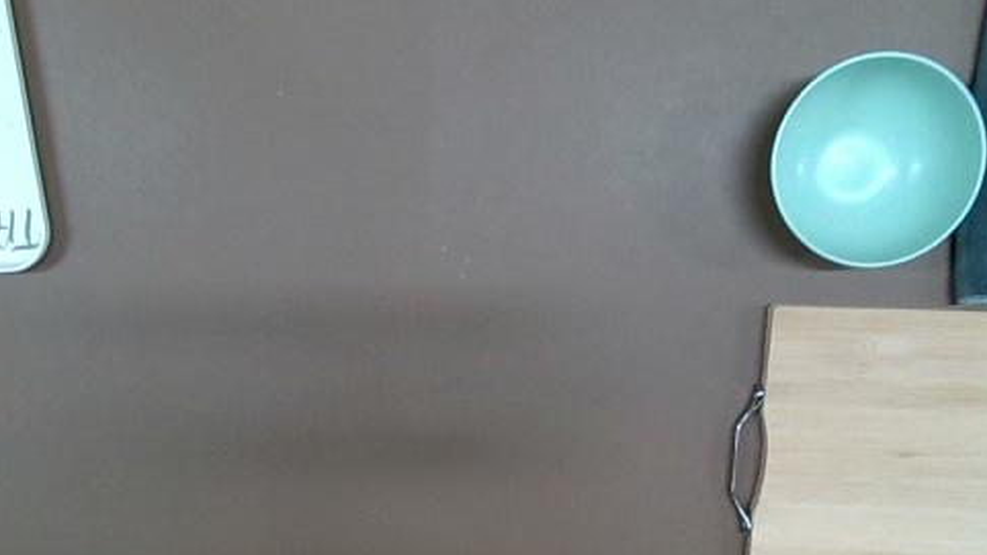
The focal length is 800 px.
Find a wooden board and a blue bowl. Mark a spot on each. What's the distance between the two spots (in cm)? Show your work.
Wooden board: at (926, 488), depth ≈ 58.5 cm
Blue bowl: at (881, 146), depth ≈ 53.5 cm
Difference across the image ≈ 24.6 cm
Depth difference = 58.5 - 53.5 = 5.0 cm
Straight-line distance = √(difference across the image² + depth difference²) = √(24.6² + 5.0²) = 25.1 cm
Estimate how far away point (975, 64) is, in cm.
53.3
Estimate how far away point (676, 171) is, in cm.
56.5
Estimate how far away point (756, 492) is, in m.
0.601
